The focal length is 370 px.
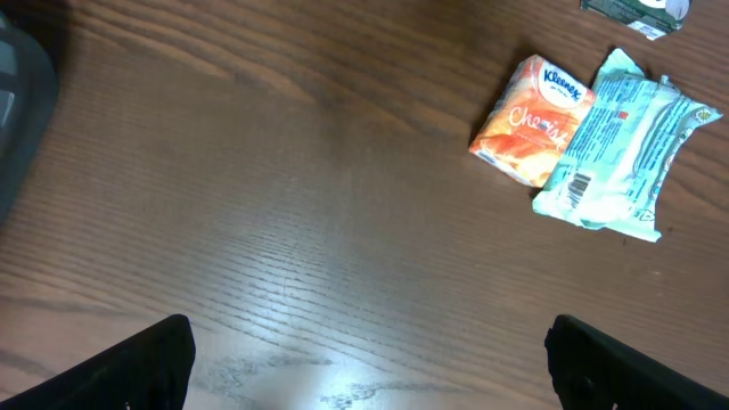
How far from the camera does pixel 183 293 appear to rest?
26.5 cm

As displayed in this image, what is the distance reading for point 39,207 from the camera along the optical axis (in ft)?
0.823

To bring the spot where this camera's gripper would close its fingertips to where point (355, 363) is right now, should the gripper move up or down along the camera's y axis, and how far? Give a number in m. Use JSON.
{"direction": "down", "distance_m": 0.086}

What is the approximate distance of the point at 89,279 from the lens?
0.847ft

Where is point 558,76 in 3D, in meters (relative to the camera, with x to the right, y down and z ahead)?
(0.125, -0.084, 0.240)

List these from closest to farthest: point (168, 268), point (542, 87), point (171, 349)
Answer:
1. point (171, 349)
2. point (542, 87)
3. point (168, 268)

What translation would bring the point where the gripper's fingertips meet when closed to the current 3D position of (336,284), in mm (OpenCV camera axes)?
(-21, 24, 178)

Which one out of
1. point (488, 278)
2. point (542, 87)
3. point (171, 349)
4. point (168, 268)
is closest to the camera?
point (171, 349)

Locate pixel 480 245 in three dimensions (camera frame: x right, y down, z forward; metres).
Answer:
(0.086, 0.030, 0.279)

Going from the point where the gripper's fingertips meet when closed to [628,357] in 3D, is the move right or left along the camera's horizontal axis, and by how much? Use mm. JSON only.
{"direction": "right", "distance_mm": 50}

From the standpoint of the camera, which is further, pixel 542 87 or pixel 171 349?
pixel 542 87

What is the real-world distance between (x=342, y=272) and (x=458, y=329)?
0.330ft

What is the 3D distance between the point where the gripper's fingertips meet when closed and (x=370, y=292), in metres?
0.183

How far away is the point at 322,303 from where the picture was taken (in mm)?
273

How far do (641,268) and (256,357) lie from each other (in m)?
0.308

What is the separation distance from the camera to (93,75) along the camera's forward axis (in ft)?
0.808

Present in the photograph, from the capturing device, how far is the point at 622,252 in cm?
28.9

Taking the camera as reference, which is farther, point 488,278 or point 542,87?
point 488,278

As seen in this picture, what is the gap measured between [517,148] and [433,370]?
178 mm

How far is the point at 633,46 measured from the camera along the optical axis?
0.274 m

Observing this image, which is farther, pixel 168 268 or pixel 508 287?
pixel 508 287

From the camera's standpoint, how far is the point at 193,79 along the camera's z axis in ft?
0.825

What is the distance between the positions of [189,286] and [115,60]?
0.532ft

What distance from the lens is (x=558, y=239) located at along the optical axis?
0.284 m

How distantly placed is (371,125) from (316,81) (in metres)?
0.050

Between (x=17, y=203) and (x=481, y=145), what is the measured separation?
31.7 cm

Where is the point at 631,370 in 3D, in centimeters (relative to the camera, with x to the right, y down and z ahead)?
(4.6, 2.9, 6.4)
